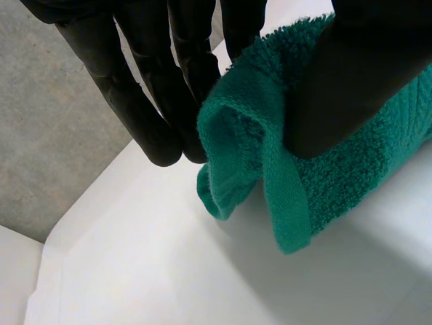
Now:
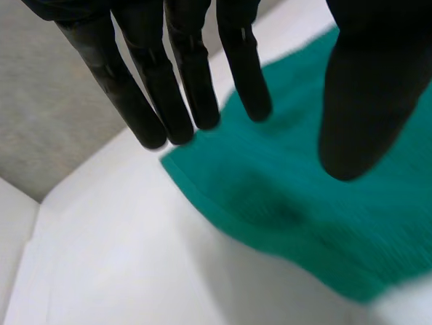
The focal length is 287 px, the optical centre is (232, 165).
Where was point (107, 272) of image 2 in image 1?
out of view
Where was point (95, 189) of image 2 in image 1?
[98, 223]
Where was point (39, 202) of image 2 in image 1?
[43, 242]
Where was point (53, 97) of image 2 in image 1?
[39, 126]
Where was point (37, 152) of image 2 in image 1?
[32, 189]
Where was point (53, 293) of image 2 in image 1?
out of view
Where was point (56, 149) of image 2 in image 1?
[52, 182]
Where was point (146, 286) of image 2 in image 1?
out of view
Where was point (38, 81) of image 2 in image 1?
[20, 112]
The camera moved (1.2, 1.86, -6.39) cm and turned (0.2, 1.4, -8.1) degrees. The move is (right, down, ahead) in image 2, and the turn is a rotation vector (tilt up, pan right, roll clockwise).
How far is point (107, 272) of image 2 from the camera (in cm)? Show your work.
In image 1: out of view, so can't triangulate
Depth by eye ~ 30.2 cm
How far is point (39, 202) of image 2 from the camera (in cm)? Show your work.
In image 1: (43, 242)
Lens distortion: small
With the camera's turn undone = (43, 242) rotated by (-0.2, -1.4, 8.1) degrees = (23, 216)
Disparity in x = 23 - 39 = -16 px
Pixels from centre = 23 - 232 = -209 px
Depth = (focal length * move right - pixels from centre * move ahead) / disparity = (287 * 1.2 - (-209) * (-6.39)) / (-16) = (344.4 - 1335.51) / (-16) = -991.11 / (-16) = 61.9 cm
